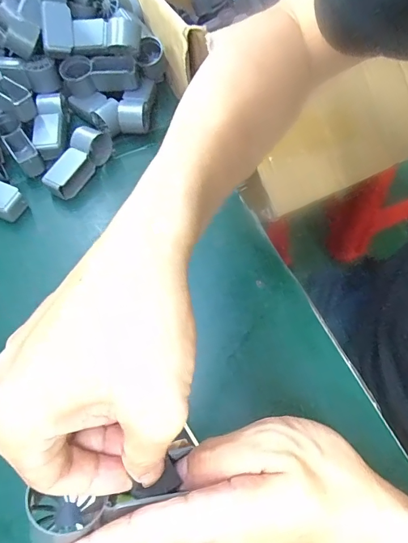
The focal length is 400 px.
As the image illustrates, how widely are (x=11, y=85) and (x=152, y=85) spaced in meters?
0.18

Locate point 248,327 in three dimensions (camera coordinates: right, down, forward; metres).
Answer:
(0.042, 0.052, 0.377)

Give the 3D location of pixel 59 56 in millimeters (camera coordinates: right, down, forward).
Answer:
(-184, -274, 514)

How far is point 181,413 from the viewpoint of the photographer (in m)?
0.17

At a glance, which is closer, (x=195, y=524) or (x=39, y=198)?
(x=195, y=524)

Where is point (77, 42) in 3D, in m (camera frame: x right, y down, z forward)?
(-0.166, -0.303, 0.532)

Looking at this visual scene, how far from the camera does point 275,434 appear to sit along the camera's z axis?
20.5cm

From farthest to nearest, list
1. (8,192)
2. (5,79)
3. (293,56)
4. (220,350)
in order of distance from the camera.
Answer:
(5,79), (8,192), (220,350), (293,56)

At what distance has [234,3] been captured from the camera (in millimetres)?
834

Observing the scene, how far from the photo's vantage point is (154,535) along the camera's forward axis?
0.19 metres

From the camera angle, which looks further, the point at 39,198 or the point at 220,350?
the point at 39,198

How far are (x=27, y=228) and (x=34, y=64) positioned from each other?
227mm

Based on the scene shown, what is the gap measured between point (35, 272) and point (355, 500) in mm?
356

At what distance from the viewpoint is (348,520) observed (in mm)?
195

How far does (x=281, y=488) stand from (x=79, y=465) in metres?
0.10

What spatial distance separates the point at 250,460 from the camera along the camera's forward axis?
0.20 m

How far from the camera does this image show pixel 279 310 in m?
0.39

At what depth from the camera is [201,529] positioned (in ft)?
0.62

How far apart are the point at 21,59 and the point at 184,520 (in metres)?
0.57

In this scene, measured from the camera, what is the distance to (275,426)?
0.684ft

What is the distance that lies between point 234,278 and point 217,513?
0.23 meters

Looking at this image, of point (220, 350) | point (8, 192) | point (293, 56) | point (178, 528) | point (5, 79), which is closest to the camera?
point (178, 528)

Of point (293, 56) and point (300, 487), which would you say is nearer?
point (300, 487)
